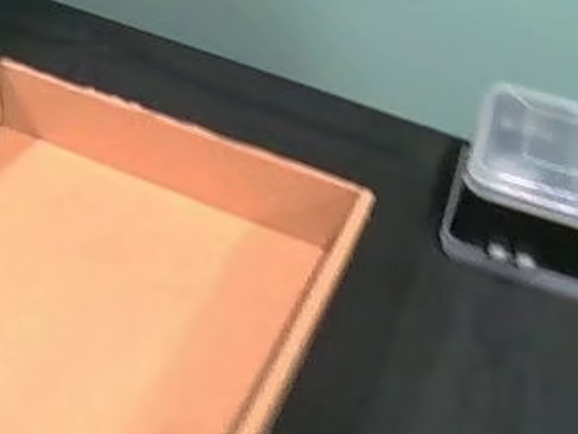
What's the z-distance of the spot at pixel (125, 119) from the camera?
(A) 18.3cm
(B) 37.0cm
(B) 37.0cm
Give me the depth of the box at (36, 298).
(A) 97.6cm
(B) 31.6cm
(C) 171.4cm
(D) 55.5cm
(B) 31.6cm
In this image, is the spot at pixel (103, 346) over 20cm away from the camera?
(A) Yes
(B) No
(A) Yes
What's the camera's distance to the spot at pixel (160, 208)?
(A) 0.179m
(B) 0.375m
(B) 0.375m
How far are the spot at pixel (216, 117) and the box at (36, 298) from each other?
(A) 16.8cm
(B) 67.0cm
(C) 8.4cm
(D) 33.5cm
(A) 16.8cm
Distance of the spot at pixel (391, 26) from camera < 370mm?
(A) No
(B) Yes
(A) No
